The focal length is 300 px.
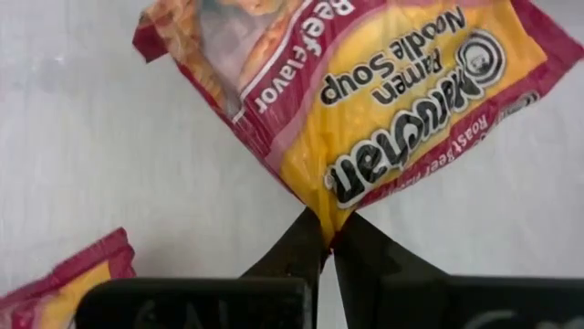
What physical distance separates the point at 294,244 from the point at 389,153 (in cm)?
3.8

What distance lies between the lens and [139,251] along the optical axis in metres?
0.19

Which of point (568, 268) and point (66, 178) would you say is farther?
point (66, 178)

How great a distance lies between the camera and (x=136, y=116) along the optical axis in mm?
208

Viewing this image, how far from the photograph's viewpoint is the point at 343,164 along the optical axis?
0.280ft

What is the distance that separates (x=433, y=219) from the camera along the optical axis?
0.571 feet

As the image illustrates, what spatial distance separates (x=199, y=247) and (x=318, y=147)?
0.13 meters

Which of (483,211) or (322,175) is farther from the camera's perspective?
(483,211)

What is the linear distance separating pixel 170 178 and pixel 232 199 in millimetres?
45

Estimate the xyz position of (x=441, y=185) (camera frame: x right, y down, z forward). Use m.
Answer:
(0.089, 0.012, 0.178)

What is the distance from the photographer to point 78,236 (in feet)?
0.64

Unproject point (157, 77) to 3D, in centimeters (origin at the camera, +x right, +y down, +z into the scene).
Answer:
(-9.8, -6.4, 21.3)

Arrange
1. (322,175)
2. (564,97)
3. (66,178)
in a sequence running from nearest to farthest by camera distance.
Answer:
(322,175)
(564,97)
(66,178)

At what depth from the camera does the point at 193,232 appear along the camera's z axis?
0.614 feet

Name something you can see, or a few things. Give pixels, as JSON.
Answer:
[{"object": "red-and-yellow beef packet", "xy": [366, 109]}]

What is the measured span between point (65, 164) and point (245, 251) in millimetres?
143

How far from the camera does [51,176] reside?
0.672ft

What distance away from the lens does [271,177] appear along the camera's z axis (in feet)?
0.62
